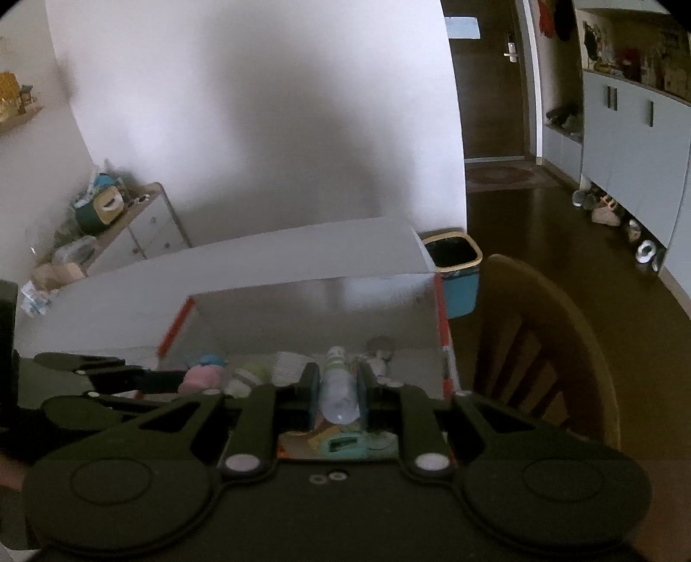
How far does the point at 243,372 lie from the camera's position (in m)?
0.315

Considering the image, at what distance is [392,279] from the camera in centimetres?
28.3

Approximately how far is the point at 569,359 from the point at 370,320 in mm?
223

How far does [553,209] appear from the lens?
175.3 centimetres

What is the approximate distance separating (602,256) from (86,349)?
7.171 feet

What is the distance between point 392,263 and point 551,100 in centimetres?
263.4

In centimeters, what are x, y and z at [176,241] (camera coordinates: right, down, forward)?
(-71.8, -24.4, 130.1)

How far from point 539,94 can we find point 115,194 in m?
2.910

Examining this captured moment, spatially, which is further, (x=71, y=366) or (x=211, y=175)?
(x=211, y=175)

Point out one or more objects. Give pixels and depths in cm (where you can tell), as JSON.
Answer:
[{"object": "small tube", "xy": [339, 389]}, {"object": "blue bin", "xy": [458, 273], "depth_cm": 113.9}, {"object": "wooden chair", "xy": [540, 337], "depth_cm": 33.8}]

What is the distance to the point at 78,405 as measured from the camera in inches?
4.65

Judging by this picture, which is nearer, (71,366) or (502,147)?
(71,366)

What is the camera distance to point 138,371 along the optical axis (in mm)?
201

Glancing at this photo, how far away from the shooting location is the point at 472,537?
3.6cm

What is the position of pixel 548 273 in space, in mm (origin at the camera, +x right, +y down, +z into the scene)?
(1069, -110, 1377)

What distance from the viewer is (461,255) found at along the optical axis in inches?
48.10

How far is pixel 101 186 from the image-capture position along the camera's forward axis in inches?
39.90

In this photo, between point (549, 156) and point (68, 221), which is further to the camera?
point (549, 156)
